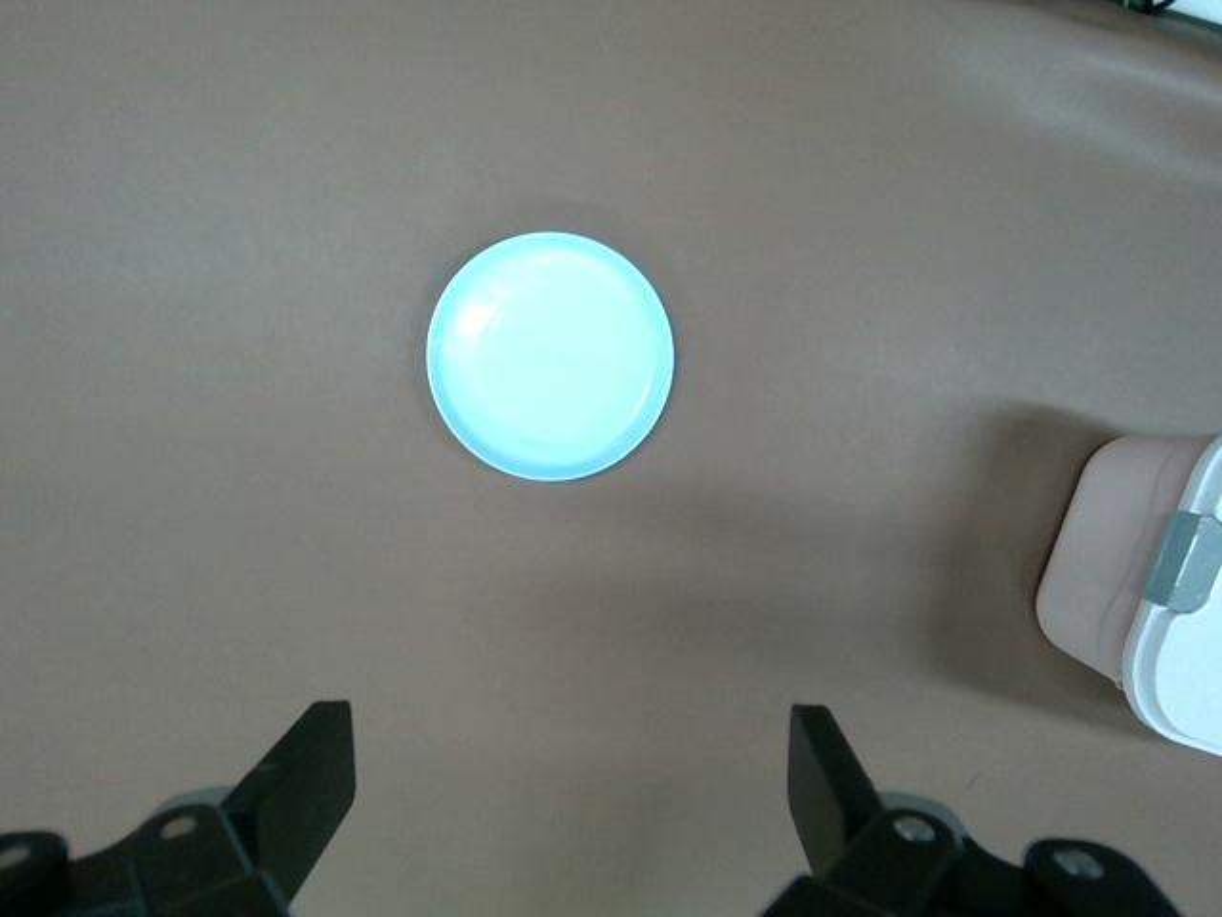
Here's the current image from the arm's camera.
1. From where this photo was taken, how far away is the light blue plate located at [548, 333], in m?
The depth at the light blue plate located at [548, 333] is 0.565 m.
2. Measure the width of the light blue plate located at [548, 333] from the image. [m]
The true width of the light blue plate located at [548, 333] is 0.185 m.
